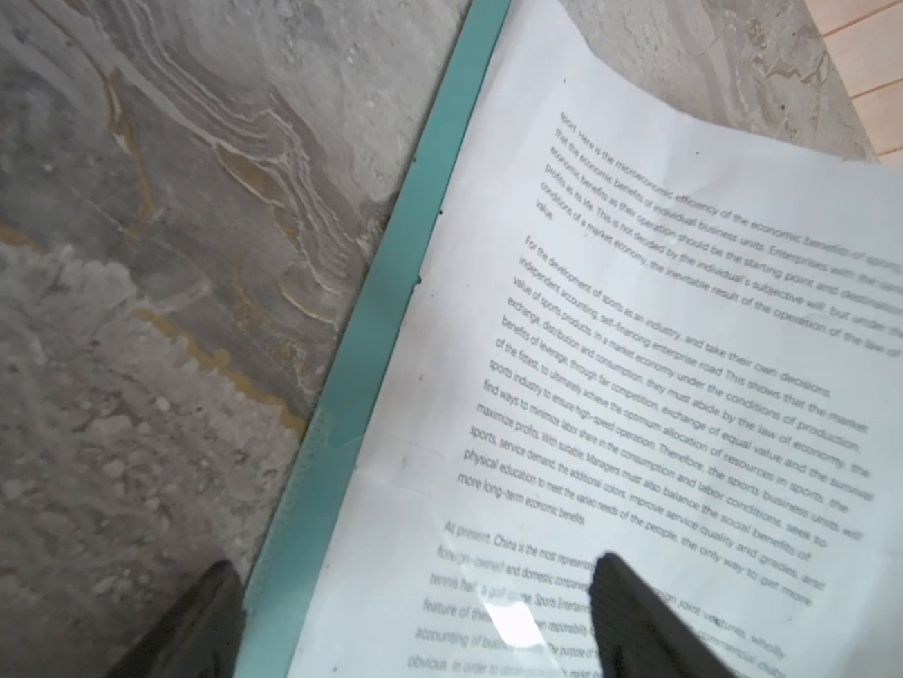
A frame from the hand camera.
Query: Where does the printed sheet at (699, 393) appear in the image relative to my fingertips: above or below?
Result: above
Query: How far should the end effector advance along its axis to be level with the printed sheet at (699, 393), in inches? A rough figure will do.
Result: 3
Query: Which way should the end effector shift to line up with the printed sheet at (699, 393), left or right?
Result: right
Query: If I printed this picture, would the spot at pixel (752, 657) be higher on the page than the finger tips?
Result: no
